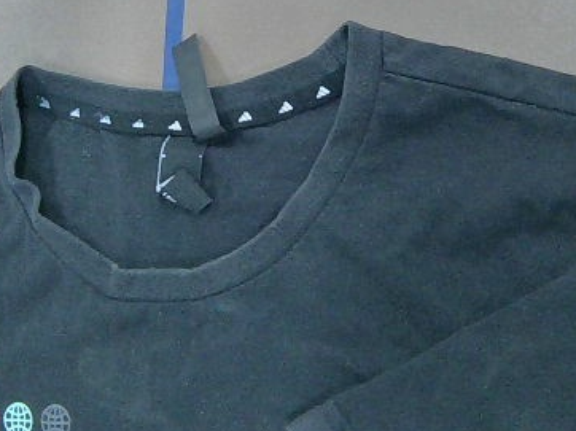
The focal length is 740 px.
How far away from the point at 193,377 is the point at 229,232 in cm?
6.9

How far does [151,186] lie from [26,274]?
8.5cm

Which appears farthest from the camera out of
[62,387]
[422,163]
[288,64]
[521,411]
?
[62,387]

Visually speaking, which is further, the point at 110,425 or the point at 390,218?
the point at 110,425

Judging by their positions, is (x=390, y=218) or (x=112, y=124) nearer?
(x=390, y=218)

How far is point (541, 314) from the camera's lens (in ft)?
0.981

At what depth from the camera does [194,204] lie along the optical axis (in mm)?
349

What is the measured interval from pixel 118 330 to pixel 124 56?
14.0cm

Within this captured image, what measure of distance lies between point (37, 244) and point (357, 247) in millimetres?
169

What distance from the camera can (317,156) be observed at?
33.6 centimetres

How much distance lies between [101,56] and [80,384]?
0.551ft

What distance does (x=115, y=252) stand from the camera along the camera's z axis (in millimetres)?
367

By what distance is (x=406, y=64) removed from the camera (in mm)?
317

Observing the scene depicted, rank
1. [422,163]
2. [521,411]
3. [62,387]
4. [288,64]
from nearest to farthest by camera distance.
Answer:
[521,411], [422,163], [288,64], [62,387]

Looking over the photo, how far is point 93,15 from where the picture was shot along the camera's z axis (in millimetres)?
385

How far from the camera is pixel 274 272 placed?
0.337 m

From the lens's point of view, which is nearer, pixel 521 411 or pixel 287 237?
pixel 521 411

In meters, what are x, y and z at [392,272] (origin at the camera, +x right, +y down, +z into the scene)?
(0.045, 0.024, 0.321)

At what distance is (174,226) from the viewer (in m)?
0.358

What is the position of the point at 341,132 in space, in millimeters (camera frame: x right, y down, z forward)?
(24, -37, 326)

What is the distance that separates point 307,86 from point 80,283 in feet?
0.495

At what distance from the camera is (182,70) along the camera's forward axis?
36.0cm

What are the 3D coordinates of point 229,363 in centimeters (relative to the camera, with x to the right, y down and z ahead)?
(-2.7, 6.7, 34.2)
